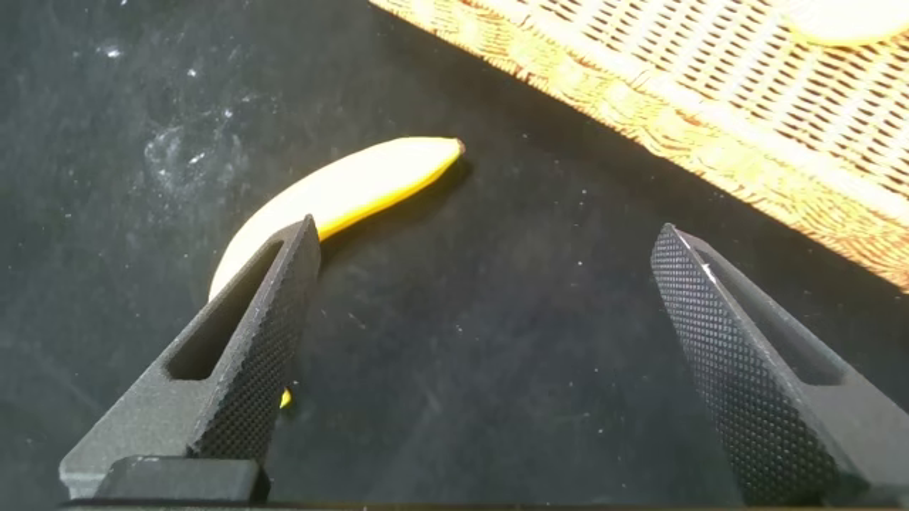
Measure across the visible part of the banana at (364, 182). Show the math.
Actual span ≈ 14.7 cm
Edge pixels: (223, 256), (453, 137)
Span in the image = √((453 - 223)² + (256 - 137)²) = 259 px
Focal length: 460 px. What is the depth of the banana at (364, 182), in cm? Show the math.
Distance from the camera = focal length · actual span / span in the image = 460 · 14.7 / 259 = 26.1 cm
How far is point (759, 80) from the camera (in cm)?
24.1
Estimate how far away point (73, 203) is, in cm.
31.1
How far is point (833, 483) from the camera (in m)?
0.067
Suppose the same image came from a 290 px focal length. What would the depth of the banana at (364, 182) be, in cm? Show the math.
Distance from the camera = focal length · actual span / span in the image = 290 · 14.7 / 259 = 16.5 cm
